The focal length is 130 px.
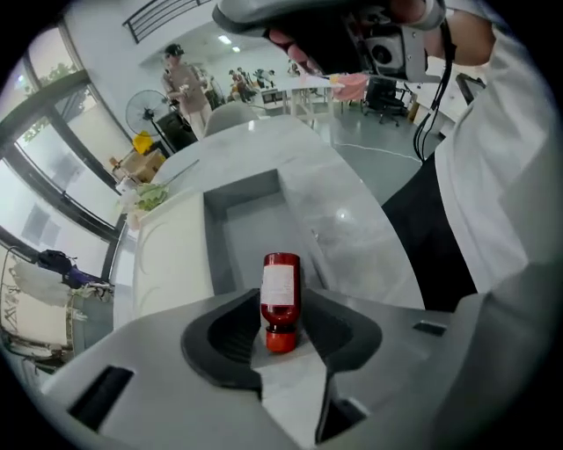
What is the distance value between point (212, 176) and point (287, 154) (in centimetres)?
20.4

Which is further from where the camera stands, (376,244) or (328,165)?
(328,165)

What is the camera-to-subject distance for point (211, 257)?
14.7 cm

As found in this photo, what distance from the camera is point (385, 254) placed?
0.165 metres

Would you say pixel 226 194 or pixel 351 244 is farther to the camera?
pixel 226 194

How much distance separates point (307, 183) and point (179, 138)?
325.9cm

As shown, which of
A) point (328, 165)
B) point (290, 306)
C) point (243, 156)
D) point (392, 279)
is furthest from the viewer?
point (243, 156)

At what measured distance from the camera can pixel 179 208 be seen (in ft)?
0.591

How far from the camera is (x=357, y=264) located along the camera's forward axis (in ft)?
0.547

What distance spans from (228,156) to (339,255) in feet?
1.261

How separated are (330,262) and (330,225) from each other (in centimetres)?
5.9

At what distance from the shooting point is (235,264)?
0.640 ft

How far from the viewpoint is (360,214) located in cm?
20.2

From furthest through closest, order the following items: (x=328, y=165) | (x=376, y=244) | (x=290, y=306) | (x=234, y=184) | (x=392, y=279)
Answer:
(x=328, y=165) > (x=234, y=184) > (x=376, y=244) > (x=392, y=279) > (x=290, y=306)

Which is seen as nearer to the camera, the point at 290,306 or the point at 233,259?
the point at 290,306

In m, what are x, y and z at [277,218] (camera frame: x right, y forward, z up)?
(-0.005, 0.227, 0.010)

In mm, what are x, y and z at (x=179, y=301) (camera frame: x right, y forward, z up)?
(-112, 115, -85)

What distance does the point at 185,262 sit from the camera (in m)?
0.135

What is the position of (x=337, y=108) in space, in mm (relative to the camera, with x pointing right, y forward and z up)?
(1404, 2530, 2882)

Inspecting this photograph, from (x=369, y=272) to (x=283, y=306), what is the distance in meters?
0.127

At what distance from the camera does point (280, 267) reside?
0.450ft

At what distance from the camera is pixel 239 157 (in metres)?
0.338

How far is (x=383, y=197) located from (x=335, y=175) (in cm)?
151.6
